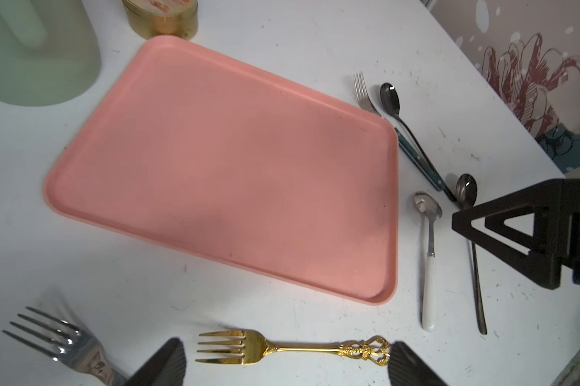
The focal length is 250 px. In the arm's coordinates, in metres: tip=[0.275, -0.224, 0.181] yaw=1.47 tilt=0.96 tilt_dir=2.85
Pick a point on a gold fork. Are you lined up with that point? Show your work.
Gold fork: pixel (251, 347)
Going straight down, the gripper lands at: (245, 346)
Error right in the picture ≈ 0.007 m
Error up in the picture ≈ -0.001 m
Picture right, in the arm's axes = (cos(yaw), sin(yaw)) = (cos(1.47), sin(1.47)) = (0.101, 0.995)
Picture up, in the arm's axes = (-sin(yaw), cos(yaw)) = (-0.995, 0.101)
Move = error right × picture right + error up × picture up = 0.007 × (0.101, 0.995) + (-0.001) × (-0.995, 0.101) = (0.002, 0.007) m
Goal = tip + move = (0.275, -0.224) + (0.002, 0.007) = (0.277, -0.217) m
Length of the move = √(0.002² + 0.007²) = 0.007 m
Lined up (within 0.02 m)? 0.007 < 0.02, so yes
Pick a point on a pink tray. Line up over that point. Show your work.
Pink tray: pixel (216, 162)
Going straight down, the gripper lands at: (245, 346)
Error right in the picture ≈ -0.048 m
Error up in the picture ≈ 0.187 m
Picture right, in the arm's axes = (cos(yaw), sin(yaw)) = (cos(1.47), sin(1.47)) = (0.101, 0.995)
Picture up, in the arm's axes = (-sin(yaw), cos(yaw)) = (-0.995, 0.101)
Move = error right × picture right + error up × picture up = -0.048 × (0.101, 0.995) + 0.187 × (-0.995, 0.101) = (-0.191, -0.029) m
Goal = tip + move = (0.275, -0.224) + (-0.191, -0.029) = (0.084, -0.253) m
Length of the move = √((-0.191)² + (-0.029)²) = 0.193 m
Already lined up (within 0.02 m)? 0.193 ≥ 0.02, so no
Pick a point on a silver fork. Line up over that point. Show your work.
Silver fork: pixel (75, 344)
Going straight down, the gripper lands at: (245, 346)
Error right in the picture ≈ -0.139 m
Error up in the picture ≈ 0.002 m
Picture right, in the arm's axes = (cos(yaw), sin(yaw)) = (cos(1.47), sin(1.47)) = (0.101, 0.995)
Picture up, in the arm's axes = (-sin(yaw), cos(yaw)) = (-0.995, 0.101)
Move = error right × picture right + error up × picture up = -0.139 × (0.101, 0.995) + 0.002 × (-0.995, 0.101) = (-0.016, -0.138) m
Goal = tip + move = (0.275, -0.224) + (-0.016, -0.138) = (0.259, -0.362) m
Length of the move = √((-0.016)² + (-0.138)²) = 0.139 m
Already lined up (within 0.02 m)? 0.139 ≥ 0.02, so no
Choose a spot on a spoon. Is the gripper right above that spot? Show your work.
Spoon: pixel (427, 206)
Going straight down, the gripper lands at: (245, 346)
Error right in the picture ≈ 0.251 m
Error up in the picture ≈ 0.167 m
Picture right, in the arm's axes = (cos(yaw), sin(yaw)) = (cos(1.47), sin(1.47)) = (0.101, 0.995)
Picture up, in the arm's axes = (-sin(yaw), cos(yaw)) = (-0.995, 0.101)
Move = error right × picture right + error up × picture up = 0.251 × (0.101, 0.995) + 0.167 × (-0.995, 0.101) = (-0.141, 0.267) m
Goal = tip + move = (0.275, -0.224) + (-0.141, 0.267) = (0.134, 0.043) m
Length of the move = √((-0.141)² + 0.267²) = 0.302 m
Lined up (within 0.02 m)? 0.302 ≥ 0.02, so no
